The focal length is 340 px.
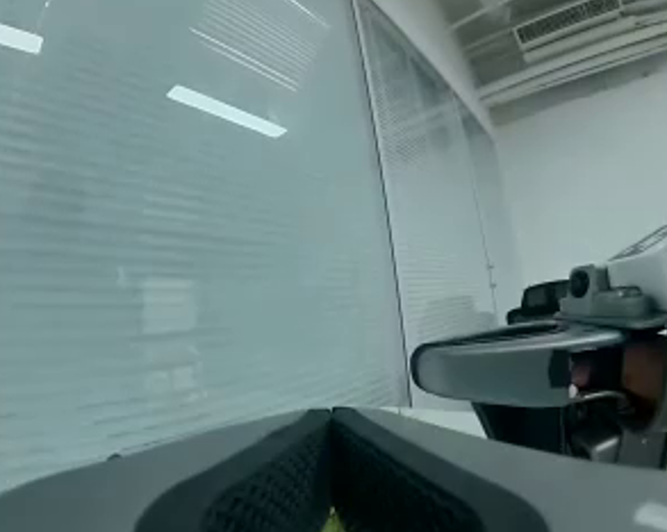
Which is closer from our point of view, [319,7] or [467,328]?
[319,7]

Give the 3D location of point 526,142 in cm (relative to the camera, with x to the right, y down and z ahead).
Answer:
(175.9, -110.4, 274.2)

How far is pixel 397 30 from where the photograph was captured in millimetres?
1430

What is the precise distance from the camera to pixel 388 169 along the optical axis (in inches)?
41.97

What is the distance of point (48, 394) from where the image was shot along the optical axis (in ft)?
1.130

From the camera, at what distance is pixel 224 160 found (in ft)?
1.978

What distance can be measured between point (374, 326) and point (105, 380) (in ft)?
2.079

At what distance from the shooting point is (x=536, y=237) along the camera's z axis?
8.737 feet

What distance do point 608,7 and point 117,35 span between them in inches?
120.39

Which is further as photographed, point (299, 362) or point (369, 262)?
point (369, 262)

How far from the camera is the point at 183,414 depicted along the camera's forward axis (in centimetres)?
48.2

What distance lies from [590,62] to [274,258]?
10.062ft

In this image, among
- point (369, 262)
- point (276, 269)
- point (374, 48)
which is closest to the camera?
point (276, 269)

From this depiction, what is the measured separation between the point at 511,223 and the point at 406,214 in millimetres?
1963

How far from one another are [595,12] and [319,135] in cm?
266.3

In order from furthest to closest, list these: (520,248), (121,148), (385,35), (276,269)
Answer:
(520,248) > (385,35) > (276,269) > (121,148)

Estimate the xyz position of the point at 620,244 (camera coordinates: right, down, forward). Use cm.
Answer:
(229.5, -13.6, 227.6)

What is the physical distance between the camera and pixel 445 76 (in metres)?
1.866

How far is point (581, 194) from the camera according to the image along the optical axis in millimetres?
2461

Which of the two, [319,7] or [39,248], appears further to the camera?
[319,7]

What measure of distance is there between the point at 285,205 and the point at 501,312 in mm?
1692

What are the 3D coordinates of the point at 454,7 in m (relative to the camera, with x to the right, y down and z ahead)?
(1.023, -2.159, 2.340)

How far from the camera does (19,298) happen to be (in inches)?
13.09
